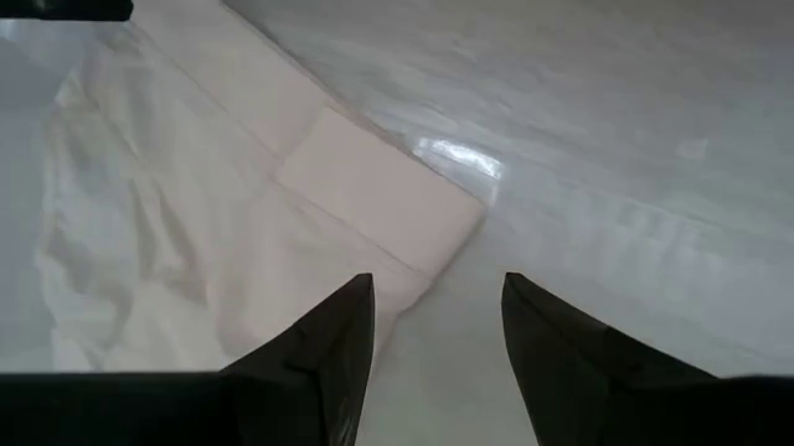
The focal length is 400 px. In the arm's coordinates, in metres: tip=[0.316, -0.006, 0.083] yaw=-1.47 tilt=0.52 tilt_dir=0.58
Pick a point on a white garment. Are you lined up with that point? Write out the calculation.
White garment: pixel (230, 198)
Where the gripper would land: (464, 280)
Offset right in the picture ≈ -0.122 m
Offset up in the picture ≈ 0.042 m
Picture right, in the arm's axes = (cos(yaw), sin(yaw)) = (cos(-1.47), sin(-1.47)) = (0.101, -0.995)
Picture up, in the arm's axes = (-sin(yaw), cos(yaw)) = (0.995, 0.101)
Move = offset right * picture right + offset up * picture up = -0.122 * (0.101, -0.995) + 0.042 * (0.995, 0.101) = (0.029, 0.126) m
Target = tip + move = (0.316, -0.006) + (0.029, 0.126) = (0.345, 0.120) m
Distance to move = sqrt(0.029^2 + 0.126^2) = 0.129 m
Lined up (within 0.02 m)? 0.129 >= 0.02, so no
